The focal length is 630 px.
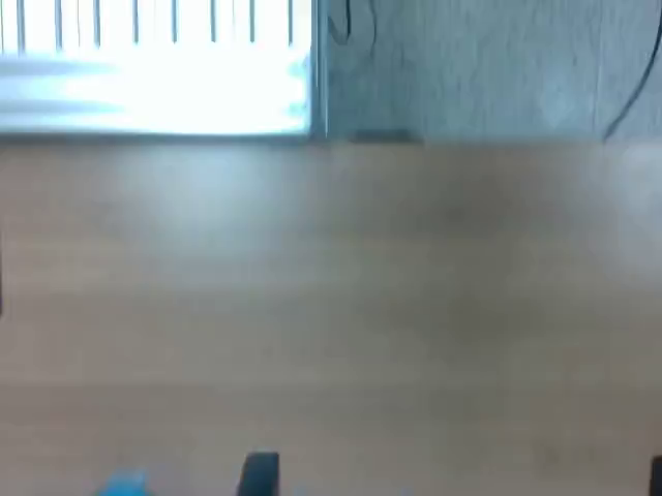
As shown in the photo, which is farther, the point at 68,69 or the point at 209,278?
the point at 209,278

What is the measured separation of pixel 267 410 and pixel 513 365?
0.733 ft

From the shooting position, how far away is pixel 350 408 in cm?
57.0

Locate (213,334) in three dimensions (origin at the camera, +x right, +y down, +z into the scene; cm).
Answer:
(-10.4, 7.6, 56.7)

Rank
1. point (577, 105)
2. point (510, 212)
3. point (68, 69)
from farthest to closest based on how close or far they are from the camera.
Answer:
1. point (577, 105)
2. point (510, 212)
3. point (68, 69)

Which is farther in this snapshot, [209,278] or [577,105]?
[577,105]

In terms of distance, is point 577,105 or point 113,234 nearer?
point 113,234

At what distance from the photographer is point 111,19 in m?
0.492

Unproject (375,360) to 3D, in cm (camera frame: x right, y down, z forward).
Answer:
(4.1, 9.9, 56.6)

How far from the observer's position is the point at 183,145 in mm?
556

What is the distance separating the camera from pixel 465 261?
0.559m

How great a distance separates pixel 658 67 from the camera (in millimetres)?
1270

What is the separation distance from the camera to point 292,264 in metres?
0.562

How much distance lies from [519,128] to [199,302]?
3.029ft

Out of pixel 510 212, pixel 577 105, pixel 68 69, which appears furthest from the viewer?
pixel 577 105

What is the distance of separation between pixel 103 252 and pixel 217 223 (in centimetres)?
10.4

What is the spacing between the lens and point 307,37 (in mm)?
490

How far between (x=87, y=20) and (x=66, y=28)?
18mm

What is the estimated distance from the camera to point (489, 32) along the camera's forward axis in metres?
1.267

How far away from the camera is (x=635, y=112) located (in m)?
1.280

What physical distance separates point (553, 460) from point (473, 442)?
0.073 m

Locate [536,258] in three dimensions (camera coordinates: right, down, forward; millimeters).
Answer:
(181, 8, 558)

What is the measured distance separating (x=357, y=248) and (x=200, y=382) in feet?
0.611
